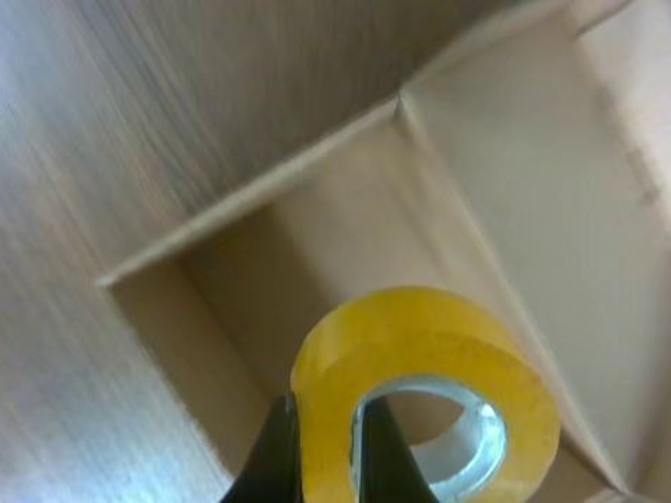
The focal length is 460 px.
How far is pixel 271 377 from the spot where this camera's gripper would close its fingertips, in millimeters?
194

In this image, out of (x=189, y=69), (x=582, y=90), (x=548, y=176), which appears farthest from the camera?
(x=189, y=69)

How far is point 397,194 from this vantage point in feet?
0.89

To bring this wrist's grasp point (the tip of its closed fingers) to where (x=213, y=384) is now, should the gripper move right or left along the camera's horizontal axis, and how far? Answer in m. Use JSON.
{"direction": "left", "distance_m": 0.059}

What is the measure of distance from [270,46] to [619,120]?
7.70 inches

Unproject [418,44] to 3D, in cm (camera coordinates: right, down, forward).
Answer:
(4.8, -12.1, 26.3)

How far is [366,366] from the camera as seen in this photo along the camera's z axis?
0.09 metres

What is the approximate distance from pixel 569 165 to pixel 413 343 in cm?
17.4

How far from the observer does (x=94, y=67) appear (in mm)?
254

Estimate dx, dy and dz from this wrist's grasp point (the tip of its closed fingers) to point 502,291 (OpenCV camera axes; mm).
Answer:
(69, -18, 91)

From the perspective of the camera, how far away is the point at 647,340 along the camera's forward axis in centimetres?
22.6

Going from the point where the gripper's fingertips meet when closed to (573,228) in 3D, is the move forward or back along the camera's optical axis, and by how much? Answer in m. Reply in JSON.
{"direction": "forward", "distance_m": 0.116}

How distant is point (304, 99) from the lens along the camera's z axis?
26.3cm

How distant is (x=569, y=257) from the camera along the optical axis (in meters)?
0.21

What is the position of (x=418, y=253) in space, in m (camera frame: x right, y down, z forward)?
(0.051, 0.001, 0.277)

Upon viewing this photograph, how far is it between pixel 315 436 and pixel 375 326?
0.95 inches

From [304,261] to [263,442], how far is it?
20.3cm

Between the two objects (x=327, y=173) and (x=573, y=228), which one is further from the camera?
(x=327, y=173)

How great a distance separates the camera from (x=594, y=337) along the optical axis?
0.676ft

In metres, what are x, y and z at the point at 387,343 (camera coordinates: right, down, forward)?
(0.010, 0.017, 0.085)

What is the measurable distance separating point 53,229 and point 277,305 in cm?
13.8

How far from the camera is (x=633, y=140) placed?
0.24 m

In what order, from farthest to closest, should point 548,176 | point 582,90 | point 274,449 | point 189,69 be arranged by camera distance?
1. point 189,69
2. point 582,90
3. point 548,176
4. point 274,449

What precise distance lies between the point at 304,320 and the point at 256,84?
14.2 centimetres

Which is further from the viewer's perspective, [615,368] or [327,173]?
[327,173]

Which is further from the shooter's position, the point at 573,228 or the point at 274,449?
the point at 573,228

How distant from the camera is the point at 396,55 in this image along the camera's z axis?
10.34 inches
